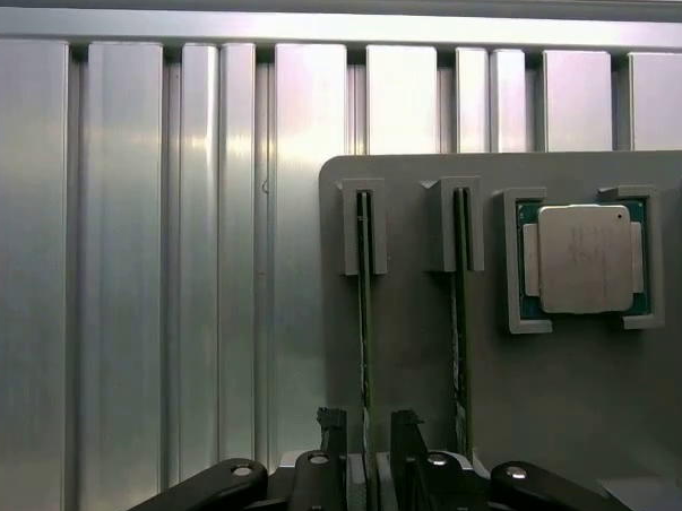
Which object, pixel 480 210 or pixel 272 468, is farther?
pixel 272 468

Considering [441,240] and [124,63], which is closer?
[441,240]

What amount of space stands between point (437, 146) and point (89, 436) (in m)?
0.192

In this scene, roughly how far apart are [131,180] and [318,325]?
10.0 centimetres

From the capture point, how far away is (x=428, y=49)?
0.195m

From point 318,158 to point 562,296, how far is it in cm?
11.4

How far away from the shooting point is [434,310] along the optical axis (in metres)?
0.184

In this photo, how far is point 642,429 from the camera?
0.187 metres

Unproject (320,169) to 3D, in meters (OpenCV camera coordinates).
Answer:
(-0.009, -0.037, 0.190)

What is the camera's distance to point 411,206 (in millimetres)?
186

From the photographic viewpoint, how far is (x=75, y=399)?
187 mm

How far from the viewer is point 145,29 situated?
19.1 cm

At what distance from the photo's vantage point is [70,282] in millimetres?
188

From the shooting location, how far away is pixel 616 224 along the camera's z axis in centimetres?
17.4

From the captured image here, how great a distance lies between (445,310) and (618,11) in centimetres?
15.9

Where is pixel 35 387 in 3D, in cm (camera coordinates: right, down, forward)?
(-12.7, 5.5, 18.5)

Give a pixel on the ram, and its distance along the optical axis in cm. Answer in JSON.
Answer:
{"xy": [365, 287], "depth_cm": 16.3}
